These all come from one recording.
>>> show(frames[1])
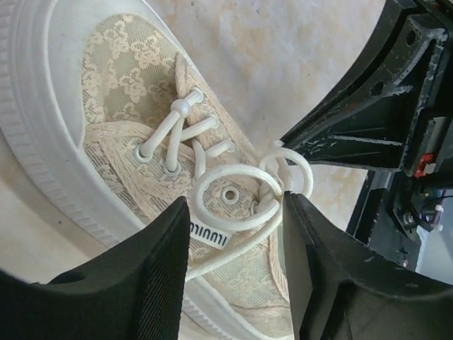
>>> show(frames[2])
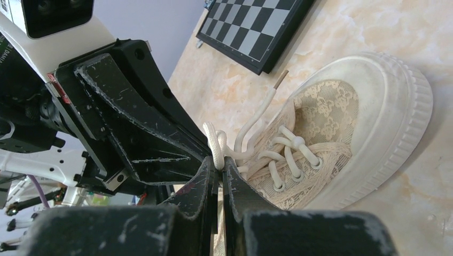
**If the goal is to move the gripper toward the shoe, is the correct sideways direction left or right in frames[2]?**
right

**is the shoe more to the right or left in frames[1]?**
left

